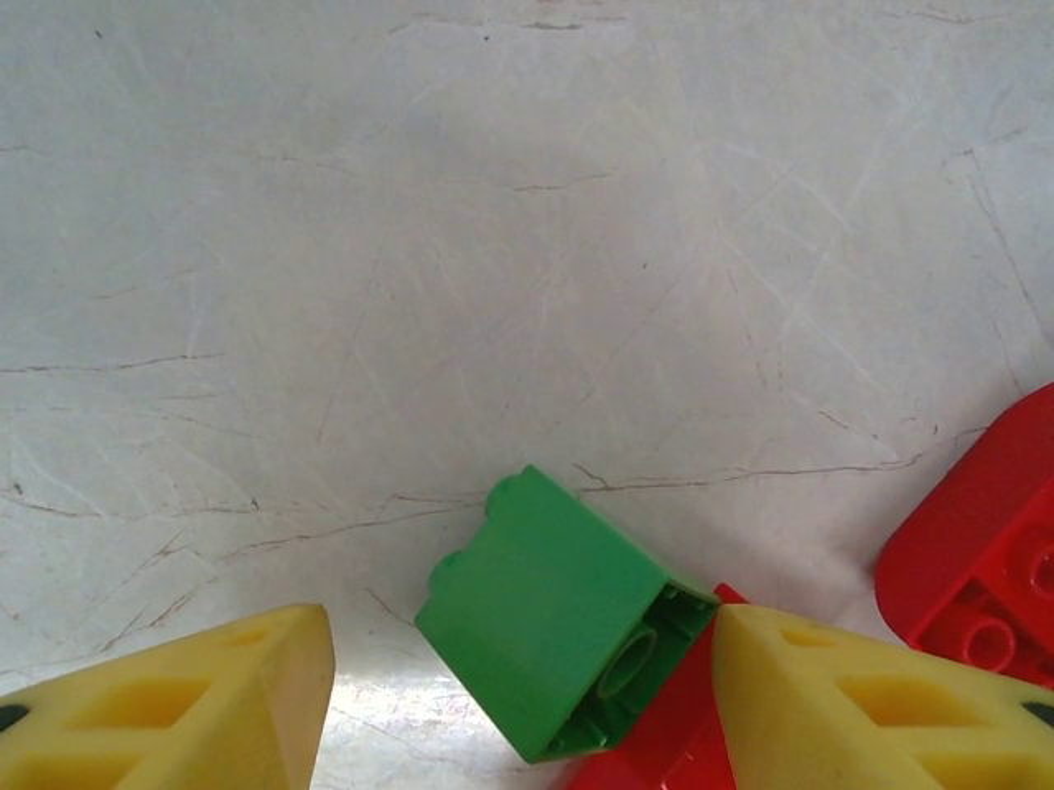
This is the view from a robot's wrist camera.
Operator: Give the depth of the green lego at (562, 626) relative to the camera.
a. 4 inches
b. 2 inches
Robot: a
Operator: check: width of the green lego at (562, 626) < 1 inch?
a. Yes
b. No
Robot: b
